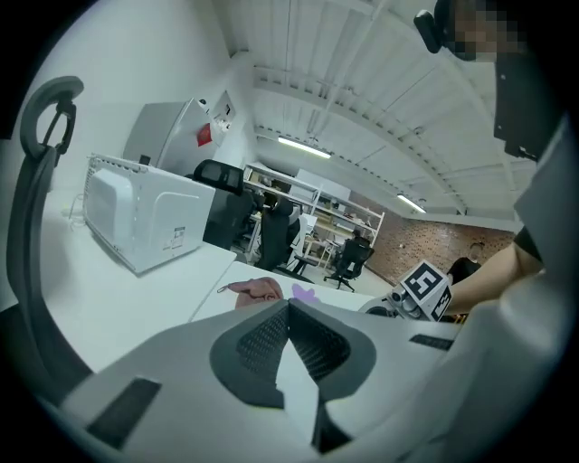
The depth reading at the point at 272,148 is 455 cm.
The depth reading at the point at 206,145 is 105 cm.
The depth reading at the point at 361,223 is 440 cm.
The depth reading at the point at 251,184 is 401 cm.
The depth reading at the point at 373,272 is 616 cm.
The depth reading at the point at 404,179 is 353 cm.
